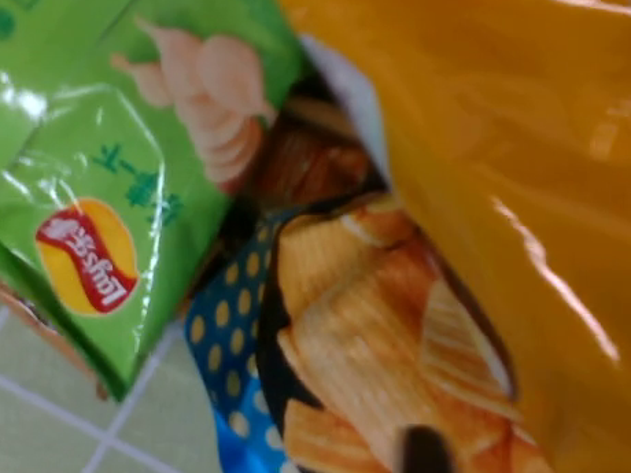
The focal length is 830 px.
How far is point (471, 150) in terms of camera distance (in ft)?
0.57

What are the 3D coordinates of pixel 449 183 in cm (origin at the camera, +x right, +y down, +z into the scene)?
(2.8, -1.1, 17.3)

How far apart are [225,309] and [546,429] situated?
8.1cm

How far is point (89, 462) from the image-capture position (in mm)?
260

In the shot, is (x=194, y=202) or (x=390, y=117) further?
(x=194, y=202)

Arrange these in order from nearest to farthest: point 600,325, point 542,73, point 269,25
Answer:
1. point 600,325
2. point 542,73
3. point 269,25

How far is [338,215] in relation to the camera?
0.23 metres

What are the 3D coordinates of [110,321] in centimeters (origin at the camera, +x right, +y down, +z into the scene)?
(-5.6, 2.3, 22.9)

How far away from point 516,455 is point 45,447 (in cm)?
14.3

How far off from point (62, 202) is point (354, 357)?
0.09 meters

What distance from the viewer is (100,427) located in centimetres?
26.4

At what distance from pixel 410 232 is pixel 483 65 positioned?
0.182ft

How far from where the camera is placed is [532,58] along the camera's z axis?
0.596ft

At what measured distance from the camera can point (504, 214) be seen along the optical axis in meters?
0.17

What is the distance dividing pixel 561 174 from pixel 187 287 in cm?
11.0

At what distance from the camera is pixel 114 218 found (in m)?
0.22

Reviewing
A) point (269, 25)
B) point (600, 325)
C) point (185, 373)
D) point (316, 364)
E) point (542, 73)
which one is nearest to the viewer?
point (600, 325)

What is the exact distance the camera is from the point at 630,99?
6.86 inches

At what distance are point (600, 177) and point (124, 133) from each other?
12.0cm

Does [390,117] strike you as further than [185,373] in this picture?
No

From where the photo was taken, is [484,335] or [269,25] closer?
[484,335]

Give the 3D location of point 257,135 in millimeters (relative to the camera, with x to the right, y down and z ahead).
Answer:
(-16, -28, 230)

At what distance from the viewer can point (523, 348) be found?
6.61 inches
